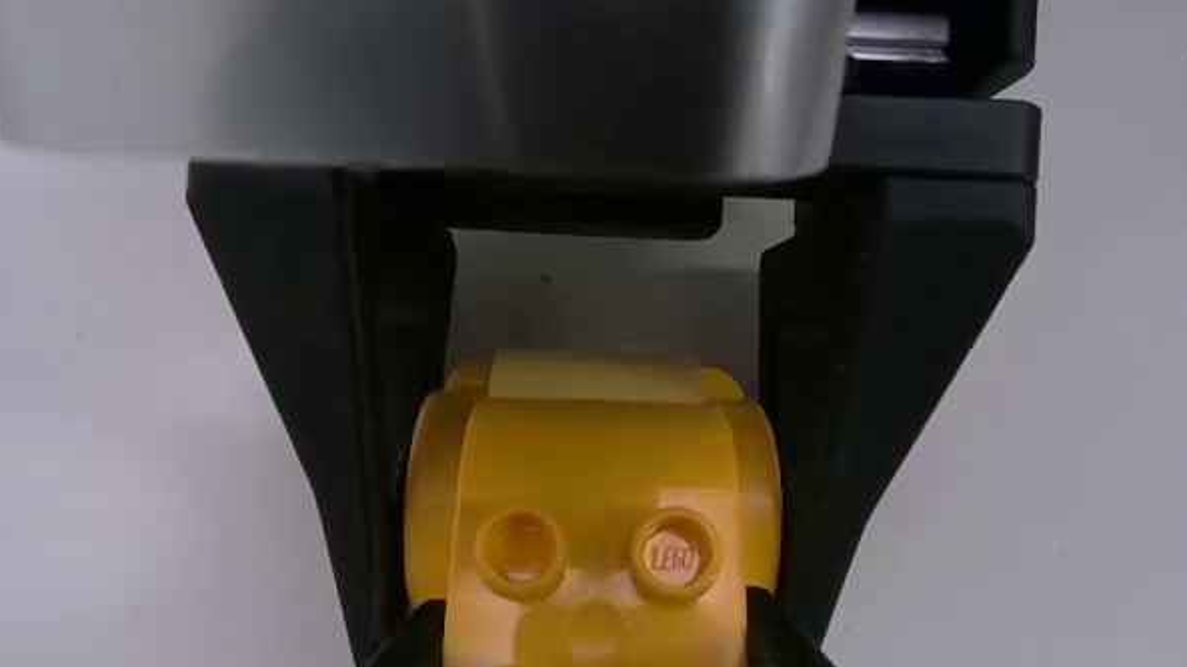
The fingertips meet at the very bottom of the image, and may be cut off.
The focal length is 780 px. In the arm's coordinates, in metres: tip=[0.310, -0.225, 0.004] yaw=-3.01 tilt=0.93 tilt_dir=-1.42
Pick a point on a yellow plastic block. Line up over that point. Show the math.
Yellow plastic block: pixel (597, 523)
Where the gripper would land: (593, 639)
Gap right in the image ~ 0.001 m
Gap up in the image ~ 0.010 m
Image right, in the arm's axes = (cos(yaw), sin(yaw)) = (cos(-3.01), sin(-3.01)) = (-0.991, -0.131)
Image up, in the arm's axes = (-sin(yaw), cos(yaw)) = (0.131, -0.991)
Move = gap right * image right + gap up * image up = 0.001 * (-0.991, -0.131) + 0.010 * (0.131, -0.991) = (0.000, -0.010) m
New position = tip + move = (0.310, -0.225) + (0.000, -0.010) = (0.310, -0.235) m
Distance to move = sqrt(0.000**2 + (-0.010)**2) = 0.010 m
Lined up to begin with (within 0.02 m)? 0.010 < 0.02, so yes
